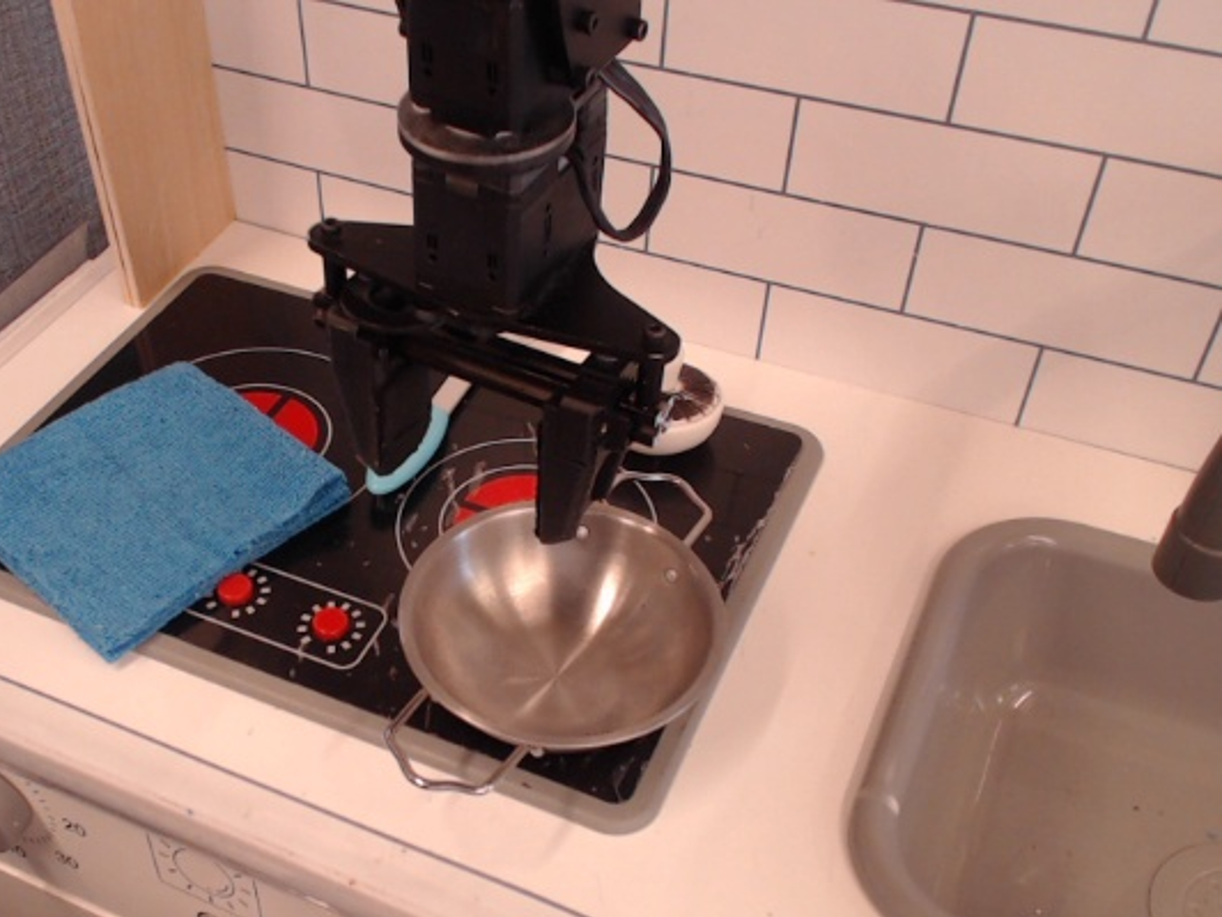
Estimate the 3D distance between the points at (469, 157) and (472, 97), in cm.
1.3
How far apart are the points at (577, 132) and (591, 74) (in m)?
0.024
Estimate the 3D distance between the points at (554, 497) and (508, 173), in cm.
8.9
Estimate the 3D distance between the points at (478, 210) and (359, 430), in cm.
8.7
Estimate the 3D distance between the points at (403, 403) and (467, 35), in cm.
11.8
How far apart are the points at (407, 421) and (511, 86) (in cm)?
12.0
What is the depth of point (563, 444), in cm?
34.1
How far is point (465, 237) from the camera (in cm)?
32.1
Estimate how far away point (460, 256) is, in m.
0.325
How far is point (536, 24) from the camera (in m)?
0.285
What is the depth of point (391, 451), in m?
0.387
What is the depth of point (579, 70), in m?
0.292
